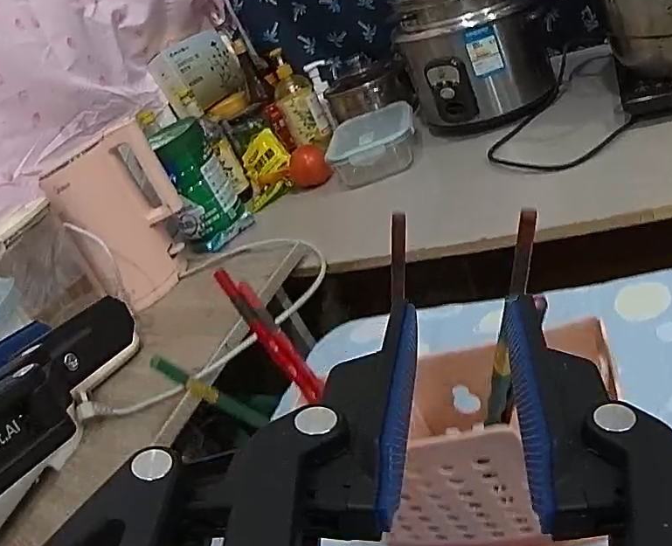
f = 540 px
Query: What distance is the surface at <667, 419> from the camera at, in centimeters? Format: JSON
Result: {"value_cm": 33.4}
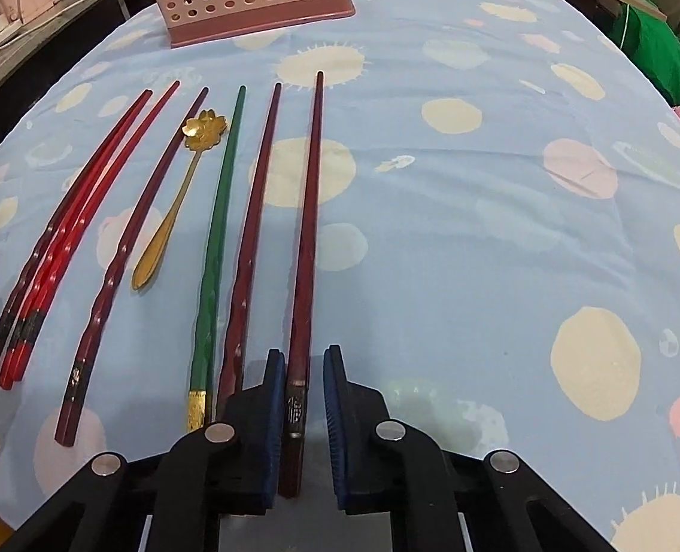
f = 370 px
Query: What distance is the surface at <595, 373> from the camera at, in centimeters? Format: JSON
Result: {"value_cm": 11.6}
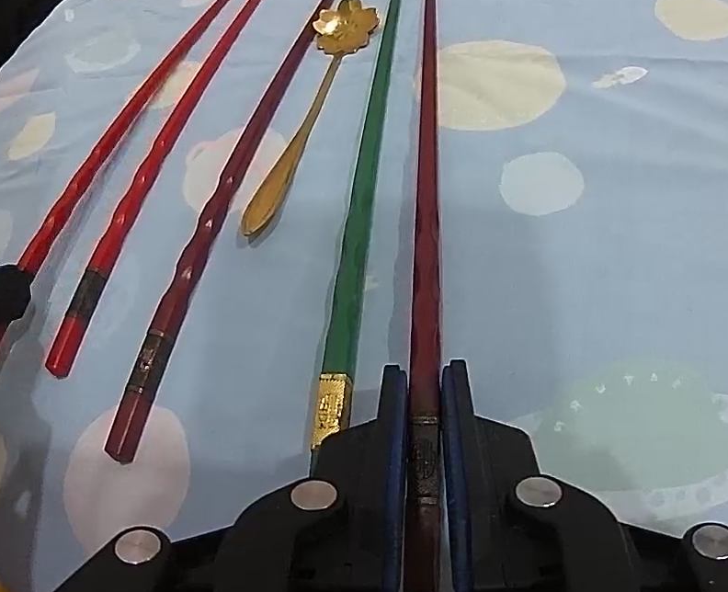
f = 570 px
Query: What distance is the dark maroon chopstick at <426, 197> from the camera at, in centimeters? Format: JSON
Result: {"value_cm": 16.4}
